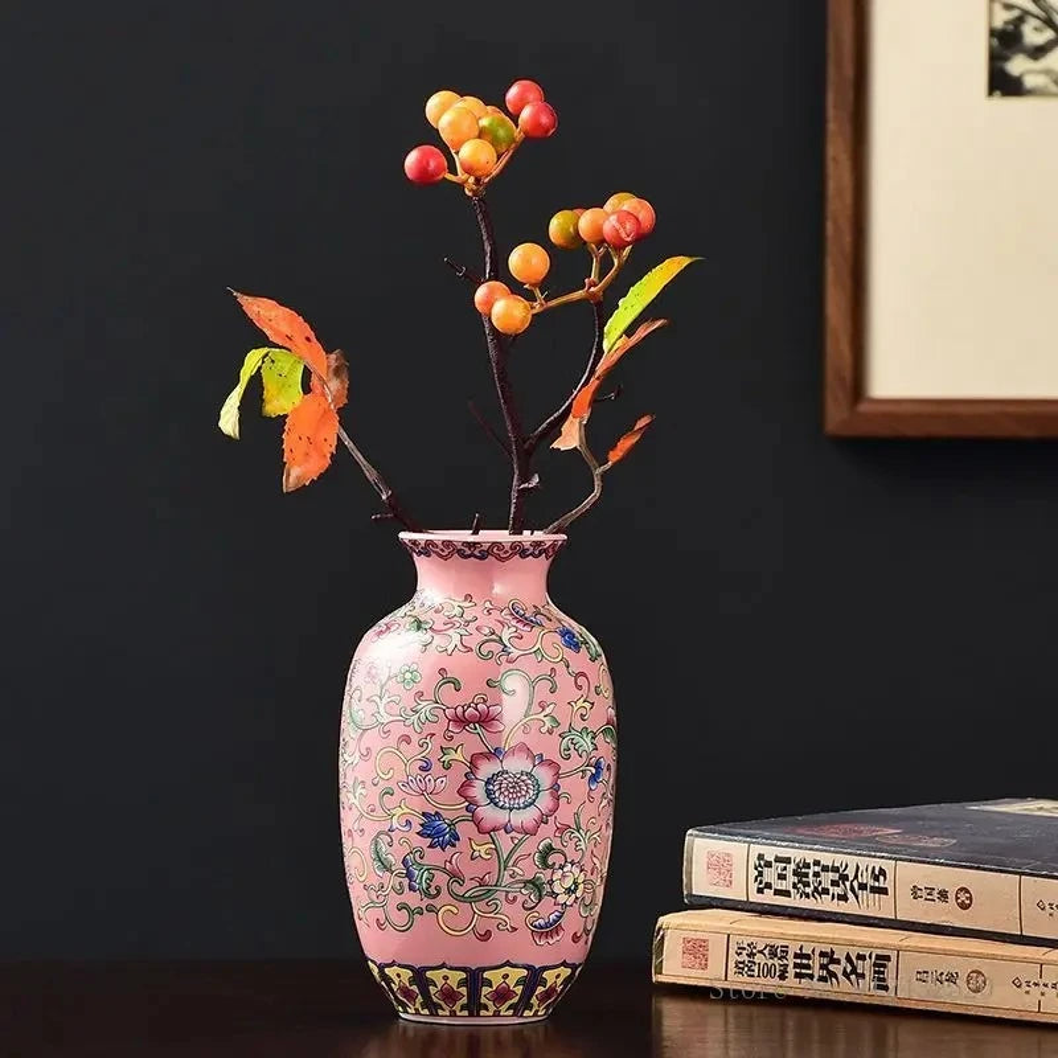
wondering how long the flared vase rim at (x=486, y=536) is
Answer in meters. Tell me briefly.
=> 0.07 metres, roughly.
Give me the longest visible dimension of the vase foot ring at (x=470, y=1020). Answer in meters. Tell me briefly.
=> 0.06 metres or so.
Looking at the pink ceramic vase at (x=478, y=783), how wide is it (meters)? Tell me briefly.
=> About 0.11 metres, judging by the image.
